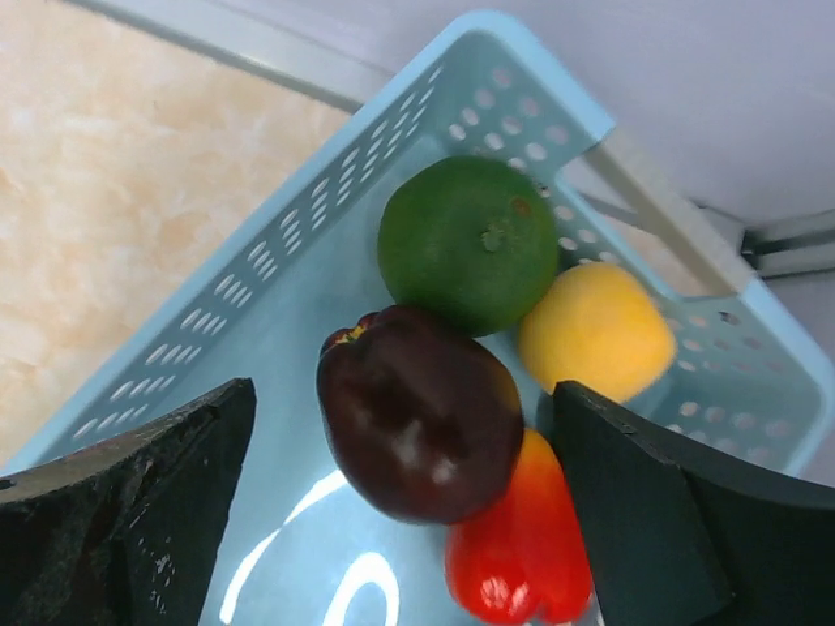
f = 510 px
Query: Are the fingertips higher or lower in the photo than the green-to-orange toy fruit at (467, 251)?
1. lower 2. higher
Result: 1. lower
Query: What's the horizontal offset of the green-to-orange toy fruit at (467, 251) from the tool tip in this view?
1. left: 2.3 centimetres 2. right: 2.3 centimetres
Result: 2. right: 2.3 centimetres
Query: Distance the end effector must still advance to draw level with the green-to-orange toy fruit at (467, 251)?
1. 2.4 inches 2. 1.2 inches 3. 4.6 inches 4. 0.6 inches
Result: 1. 2.4 inches
